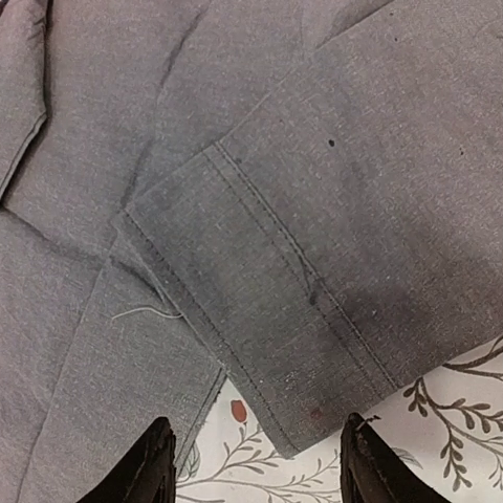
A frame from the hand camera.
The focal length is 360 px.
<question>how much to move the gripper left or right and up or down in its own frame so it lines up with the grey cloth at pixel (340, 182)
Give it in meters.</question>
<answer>right 0.032 meters, then up 0.054 meters</answer>
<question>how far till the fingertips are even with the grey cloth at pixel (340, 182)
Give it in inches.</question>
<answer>2.7 inches</answer>
